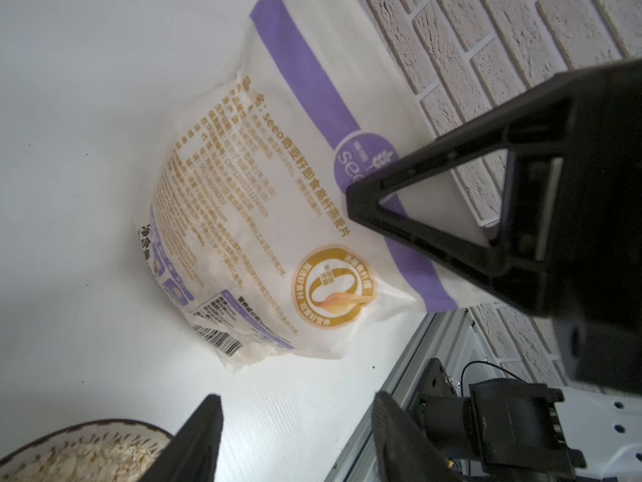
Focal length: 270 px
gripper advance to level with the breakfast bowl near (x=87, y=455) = 1.0 centimeters
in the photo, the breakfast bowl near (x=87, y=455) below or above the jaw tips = below
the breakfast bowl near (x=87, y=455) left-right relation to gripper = left
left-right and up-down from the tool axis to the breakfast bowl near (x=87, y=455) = 10.1 centimeters to the left, then 5.2 centimeters down
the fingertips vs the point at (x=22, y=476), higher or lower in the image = higher
